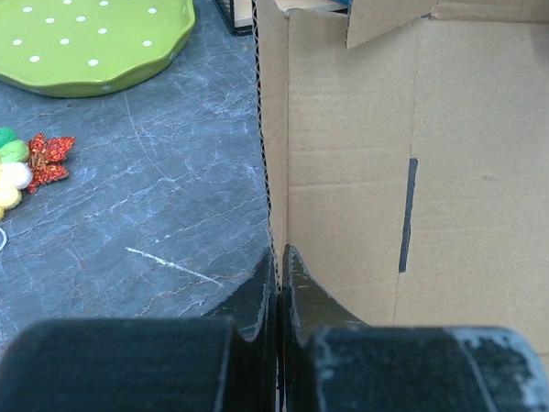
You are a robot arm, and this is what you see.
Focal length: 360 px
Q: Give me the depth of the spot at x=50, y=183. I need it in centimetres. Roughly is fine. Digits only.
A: 25
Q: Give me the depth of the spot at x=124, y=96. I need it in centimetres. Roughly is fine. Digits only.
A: 30
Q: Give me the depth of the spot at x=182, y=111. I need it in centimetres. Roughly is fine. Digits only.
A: 29
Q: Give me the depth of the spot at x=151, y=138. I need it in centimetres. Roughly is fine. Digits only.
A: 28
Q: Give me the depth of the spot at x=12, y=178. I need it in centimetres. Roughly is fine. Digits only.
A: 24
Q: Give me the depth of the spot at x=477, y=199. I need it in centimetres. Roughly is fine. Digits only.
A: 17
